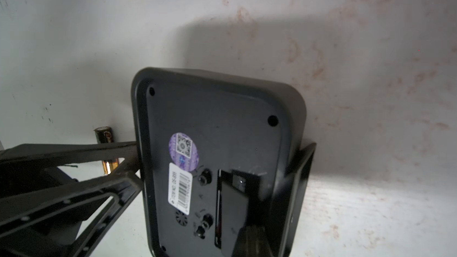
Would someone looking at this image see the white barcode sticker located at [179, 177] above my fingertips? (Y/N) Y.
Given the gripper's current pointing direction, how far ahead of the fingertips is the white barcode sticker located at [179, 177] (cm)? 2.6 centimetres.
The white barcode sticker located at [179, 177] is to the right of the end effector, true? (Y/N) N.
